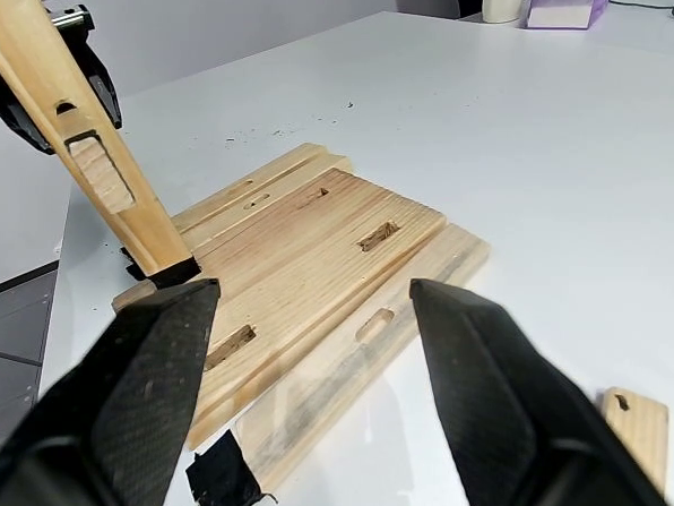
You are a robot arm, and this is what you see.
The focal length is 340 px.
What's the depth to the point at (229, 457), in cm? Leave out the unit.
15.9

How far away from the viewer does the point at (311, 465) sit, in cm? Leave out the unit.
16.7

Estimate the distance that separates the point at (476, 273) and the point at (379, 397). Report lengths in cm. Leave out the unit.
11.4

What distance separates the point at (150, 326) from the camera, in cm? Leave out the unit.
6.5

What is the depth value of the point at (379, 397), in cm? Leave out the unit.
18.4

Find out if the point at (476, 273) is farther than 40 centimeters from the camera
No

